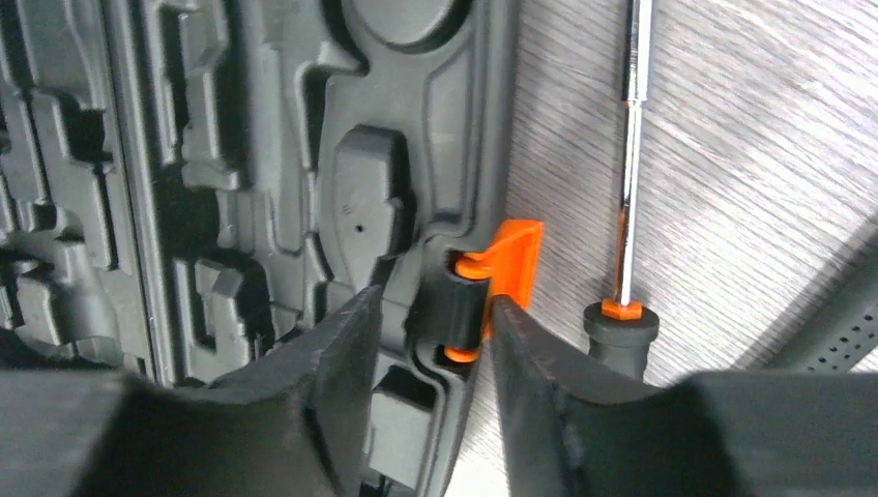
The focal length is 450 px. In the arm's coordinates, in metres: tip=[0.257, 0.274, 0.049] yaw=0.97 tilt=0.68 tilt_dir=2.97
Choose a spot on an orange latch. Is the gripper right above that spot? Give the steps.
Orange latch: pixel (513, 259)
Spot straight below the gripper: (432, 300)
Offset right in the picture ≈ 0.025 m
Offset up in the picture ≈ 0.013 m
Picture right, in the arm's axes = (cos(yaw), sin(yaw)) = (cos(0.97), sin(0.97)) = (0.565, 0.825)
Picture up, in the arm's axes = (-sin(yaw), cos(yaw)) = (-0.825, 0.565)
Move = offset right × picture right + offset up × picture up = 0.025 × (0.565, 0.825) + 0.013 × (-0.825, 0.565) = (0.003, 0.028) m
New position = tip + move = (0.257, 0.274) + (0.003, 0.028) = (0.260, 0.302) m
Distance to move = √(0.003² + 0.028²) = 0.028 m
Lined up (within 0.02 m)? 0.028 ≥ 0.02, so no
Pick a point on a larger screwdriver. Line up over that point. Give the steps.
Larger screwdriver: pixel (621, 321)
Spot straight below the gripper: (432, 300)
Offset right in the picture ≈ 0.061 m
Offset up in the picture ≈ -0.008 m
Picture right, in the arm's axes = (cos(yaw), sin(yaw)) = (cos(0.97), sin(0.97)) = (0.565, 0.825)
Picture up, in the arm's axes = (-sin(yaw), cos(yaw)) = (-0.825, 0.565)
Move = offset right × picture right + offset up × picture up = 0.061 × (0.565, 0.825) + (-0.008) × (-0.825, 0.565) = (0.041, 0.046) m
New position = tip + move = (0.257, 0.274) + (0.041, 0.046) = (0.298, 0.320) m
Distance to move = √(0.041² + 0.046²) = 0.062 m
Lined up before the move (within 0.02 m)? 0.062 ≥ 0.02, so no
